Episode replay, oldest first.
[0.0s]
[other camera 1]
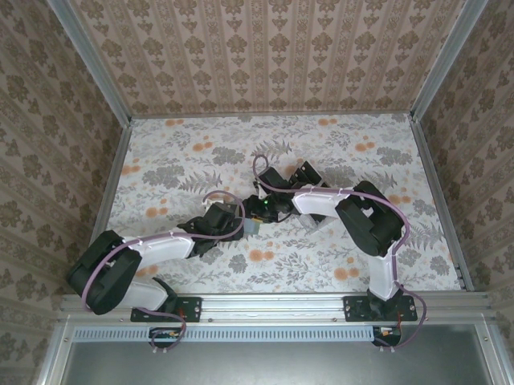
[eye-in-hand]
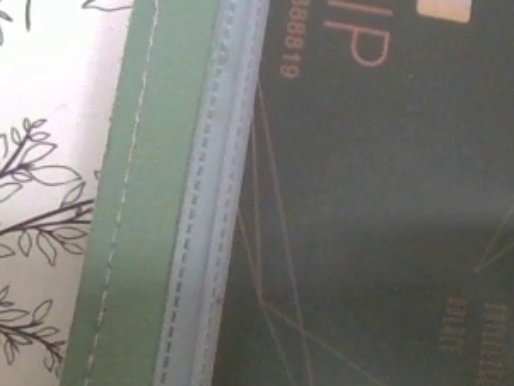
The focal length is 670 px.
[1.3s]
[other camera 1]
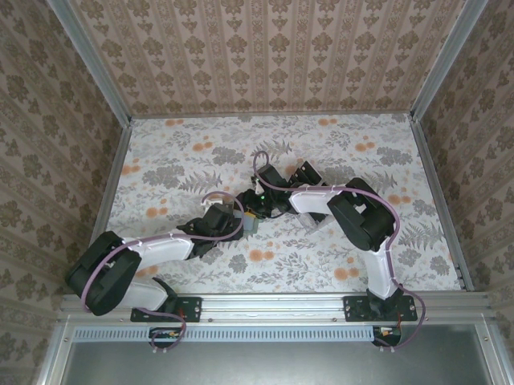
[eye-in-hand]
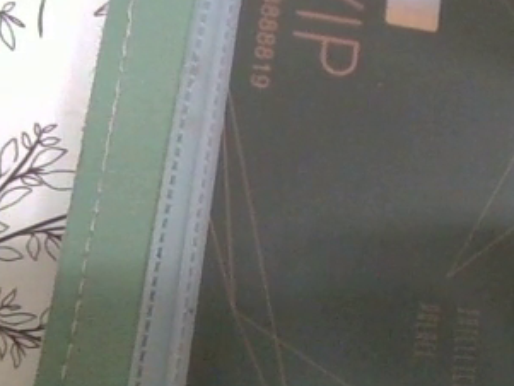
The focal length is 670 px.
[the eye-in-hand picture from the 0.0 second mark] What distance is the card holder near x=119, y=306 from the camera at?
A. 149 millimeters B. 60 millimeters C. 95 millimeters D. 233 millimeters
C.
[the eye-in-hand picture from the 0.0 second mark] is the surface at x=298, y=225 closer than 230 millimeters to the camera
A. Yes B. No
A.
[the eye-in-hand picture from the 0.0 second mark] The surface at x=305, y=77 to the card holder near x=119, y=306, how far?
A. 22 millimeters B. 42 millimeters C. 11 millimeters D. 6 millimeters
B.
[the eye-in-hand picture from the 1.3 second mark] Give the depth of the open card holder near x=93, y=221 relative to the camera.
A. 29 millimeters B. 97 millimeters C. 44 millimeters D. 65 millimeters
B.
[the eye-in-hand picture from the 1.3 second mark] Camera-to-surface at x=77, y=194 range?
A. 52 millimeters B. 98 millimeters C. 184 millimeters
B.
